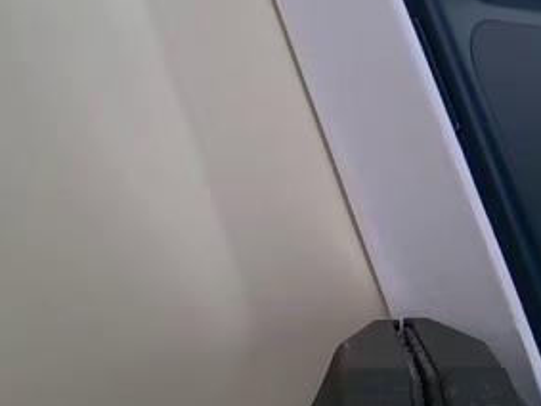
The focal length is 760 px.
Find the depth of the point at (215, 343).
9.3 centimeters

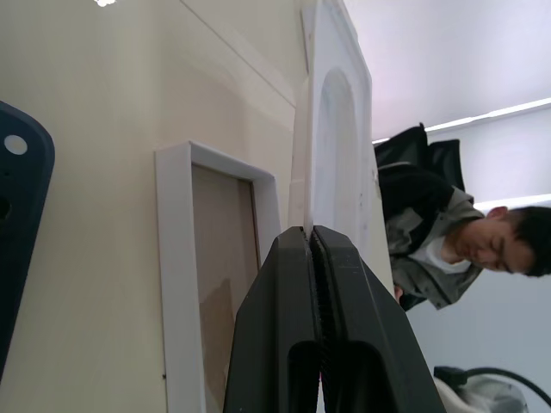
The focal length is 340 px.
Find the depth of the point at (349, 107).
18.7 centimeters

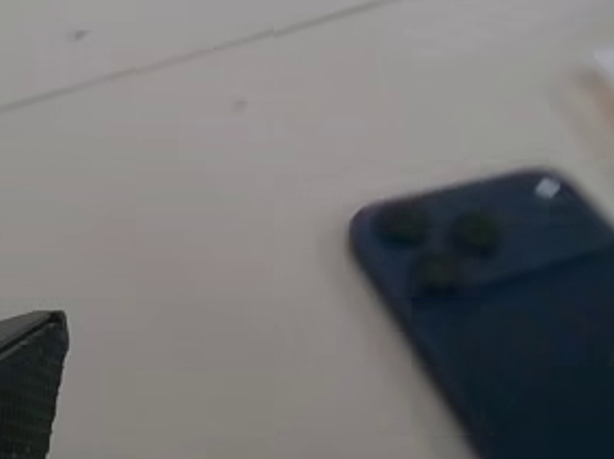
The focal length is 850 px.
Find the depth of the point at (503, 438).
19.2 centimeters

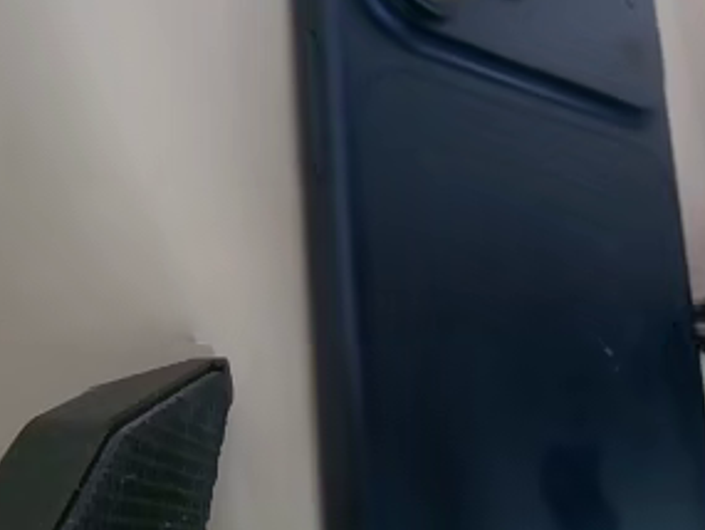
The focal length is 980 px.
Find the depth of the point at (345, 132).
12.0 centimeters

